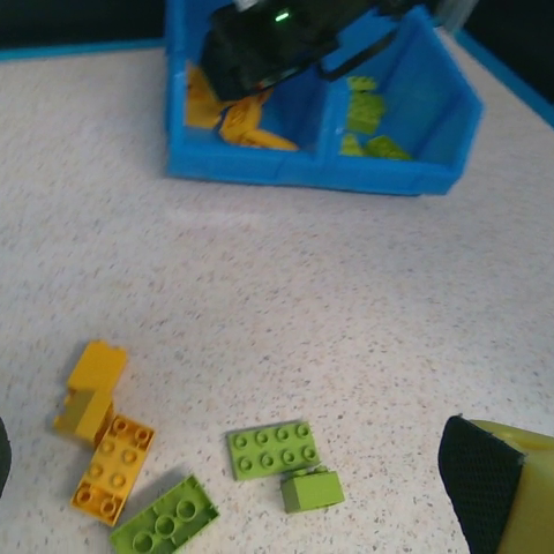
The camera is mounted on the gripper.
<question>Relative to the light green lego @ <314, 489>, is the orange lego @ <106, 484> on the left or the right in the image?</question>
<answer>left</answer>
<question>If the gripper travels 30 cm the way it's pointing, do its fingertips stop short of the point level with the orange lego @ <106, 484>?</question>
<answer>no</answer>
